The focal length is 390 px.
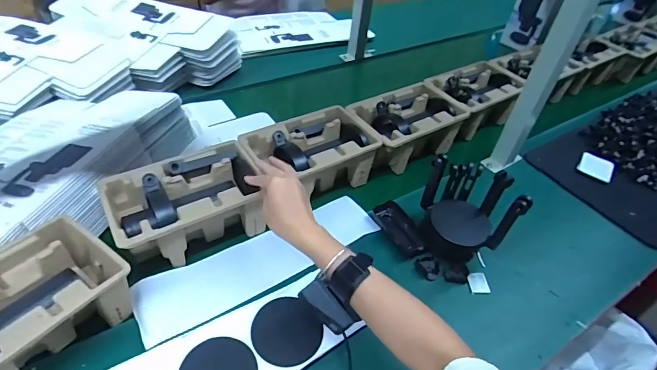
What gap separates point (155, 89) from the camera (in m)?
0.923

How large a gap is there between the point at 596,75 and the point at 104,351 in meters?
1.360

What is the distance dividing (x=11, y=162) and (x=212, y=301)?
1.296 ft

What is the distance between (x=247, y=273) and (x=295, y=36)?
869 millimetres

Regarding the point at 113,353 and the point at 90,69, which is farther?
the point at 90,69

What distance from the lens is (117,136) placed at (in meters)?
0.654

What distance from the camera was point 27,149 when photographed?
63.6 cm

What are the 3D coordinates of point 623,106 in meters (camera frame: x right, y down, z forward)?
(0.779, -0.209, 1.027)

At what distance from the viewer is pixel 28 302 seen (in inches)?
18.40

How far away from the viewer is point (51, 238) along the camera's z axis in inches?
20.35

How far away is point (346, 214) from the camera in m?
0.731

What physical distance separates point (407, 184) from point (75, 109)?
0.676 metres

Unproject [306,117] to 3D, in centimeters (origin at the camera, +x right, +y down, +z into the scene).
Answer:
(-4.3, -12.9, 74.5)

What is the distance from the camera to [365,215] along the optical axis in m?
0.703

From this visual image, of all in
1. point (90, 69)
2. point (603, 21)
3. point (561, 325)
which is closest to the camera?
point (561, 325)

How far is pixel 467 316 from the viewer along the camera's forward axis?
59.2 cm

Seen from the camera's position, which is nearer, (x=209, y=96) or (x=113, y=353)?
(x=113, y=353)

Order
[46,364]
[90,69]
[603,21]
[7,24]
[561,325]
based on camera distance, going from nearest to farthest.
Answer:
[46,364] < [561,325] < [90,69] < [7,24] < [603,21]

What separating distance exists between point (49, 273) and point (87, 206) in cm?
12.9

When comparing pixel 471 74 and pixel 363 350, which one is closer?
pixel 363 350

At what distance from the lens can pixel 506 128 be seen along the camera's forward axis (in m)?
0.822

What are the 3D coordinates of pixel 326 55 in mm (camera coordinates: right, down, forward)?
(-7, -391, 1173)

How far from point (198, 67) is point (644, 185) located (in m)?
1.051
